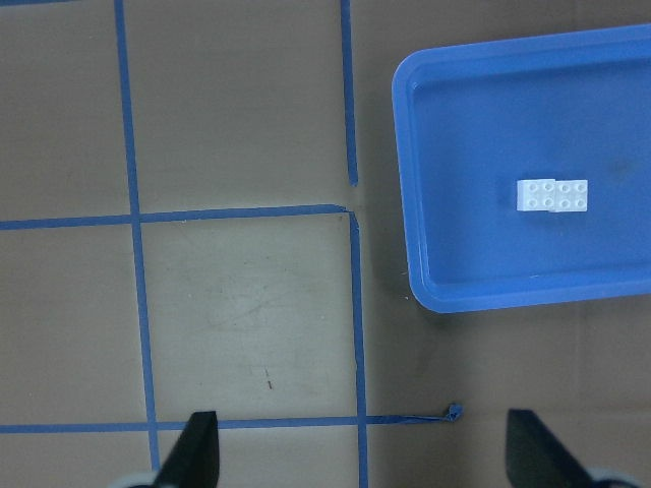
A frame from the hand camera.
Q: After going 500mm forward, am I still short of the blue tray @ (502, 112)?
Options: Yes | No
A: No
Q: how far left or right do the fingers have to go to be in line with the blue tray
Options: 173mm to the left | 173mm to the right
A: 173mm to the right
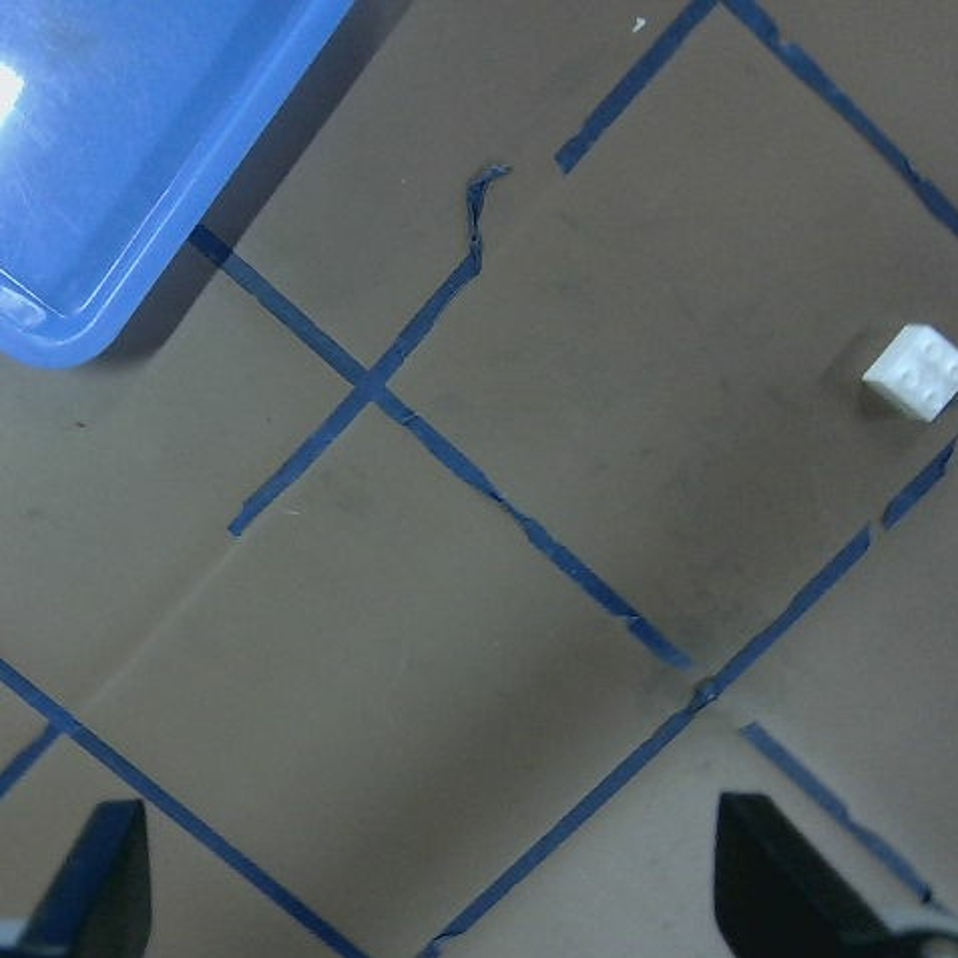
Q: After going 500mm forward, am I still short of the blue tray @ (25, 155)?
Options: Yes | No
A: No
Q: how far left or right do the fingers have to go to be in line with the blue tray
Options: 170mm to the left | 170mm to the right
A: 170mm to the left
